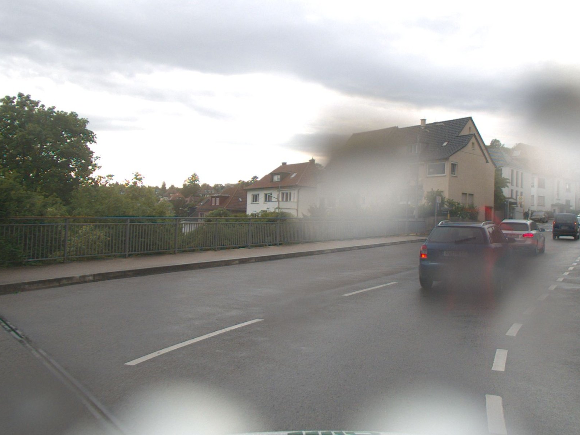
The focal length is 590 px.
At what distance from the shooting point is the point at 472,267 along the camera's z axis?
449 inches

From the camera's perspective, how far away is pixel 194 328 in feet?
25.5

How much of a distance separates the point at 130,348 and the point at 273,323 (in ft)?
7.32

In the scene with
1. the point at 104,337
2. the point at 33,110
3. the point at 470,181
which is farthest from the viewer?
the point at 470,181

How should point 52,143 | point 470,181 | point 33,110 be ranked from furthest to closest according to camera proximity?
point 470,181 → point 52,143 → point 33,110

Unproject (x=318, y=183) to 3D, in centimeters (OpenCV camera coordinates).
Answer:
(378, -423, 7722)

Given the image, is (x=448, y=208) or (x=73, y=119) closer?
(x=73, y=119)

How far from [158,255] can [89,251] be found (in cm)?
223

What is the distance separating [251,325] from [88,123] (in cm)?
3451

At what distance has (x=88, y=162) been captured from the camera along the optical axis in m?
37.3

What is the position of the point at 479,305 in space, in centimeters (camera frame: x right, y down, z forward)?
(336, 148, 1032)

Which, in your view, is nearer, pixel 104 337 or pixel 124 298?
pixel 104 337

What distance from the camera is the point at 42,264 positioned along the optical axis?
607 inches

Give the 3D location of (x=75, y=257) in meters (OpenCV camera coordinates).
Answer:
(-6.14, 1.10, 16.94)

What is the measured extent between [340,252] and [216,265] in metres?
8.45

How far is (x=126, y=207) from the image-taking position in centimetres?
1930

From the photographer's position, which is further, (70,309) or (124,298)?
(124,298)

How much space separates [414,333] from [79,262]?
37.5 ft

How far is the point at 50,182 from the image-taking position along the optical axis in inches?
1378

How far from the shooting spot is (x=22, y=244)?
14936 mm

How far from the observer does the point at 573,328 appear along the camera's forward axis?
27.3ft

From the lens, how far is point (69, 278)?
1320cm

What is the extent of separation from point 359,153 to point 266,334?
70540 millimetres
